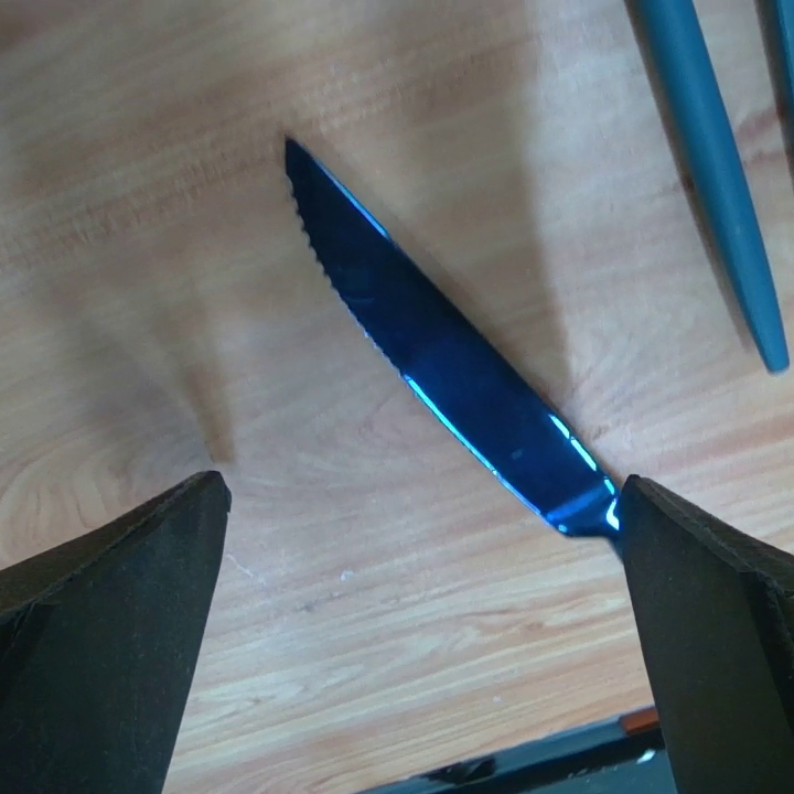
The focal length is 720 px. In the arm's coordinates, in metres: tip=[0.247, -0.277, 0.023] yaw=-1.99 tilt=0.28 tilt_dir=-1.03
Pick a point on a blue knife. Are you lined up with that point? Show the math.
Blue knife: pixel (467, 384)
Spot straight below the gripper: (412, 448)
Gap right in the image ≈ 0.011 m
Gap up in the image ≈ 0.018 m
Image right, in the arm's axes = (cos(yaw), sin(yaw)) = (cos(-1.99), sin(-1.99)) = (-0.407, -0.913)
Image up, in the arm's axes = (-sin(yaw), cos(yaw)) = (0.913, -0.407)
Move = gap right × image right + gap up × image up = 0.011 × (-0.407, -0.913) + 0.018 × (0.913, -0.407) = (0.012, -0.017) m
Goal = tip + move = (0.247, -0.277) + (0.012, -0.017) = (0.259, -0.294) m
Length of the move = √(0.012² + (-0.017)²) = 0.021 m
Lined up (within 0.02 m)? 0.021 ≥ 0.02, so no
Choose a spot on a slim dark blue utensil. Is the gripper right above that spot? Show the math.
Slim dark blue utensil: pixel (677, 51)
Spot straight below the gripper: (412, 448)
Gap right in the image ≈ 0.041 m
Gap up in the image ≈ 0.082 m
Image right, in the arm's axes = (cos(yaw), sin(yaw)) = (cos(-1.99), sin(-1.99)) = (-0.407, -0.913)
Image up, in the arm's axes = (-sin(yaw), cos(yaw)) = (0.913, -0.407)
Move = gap right × image right + gap up × image up = 0.041 × (-0.407, -0.913) + 0.082 × (0.913, -0.407) = (0.058, -0.071) m
Goal = tip + move = (0.247, -0.277) + (0.058, -0.071) = (0.305, -0.348) m
Length of the move = √(0.058² + (-0.071)²) = 0.092 m
Lined up (within 0.02 m)? 0.092 ≥ 0.02, so no
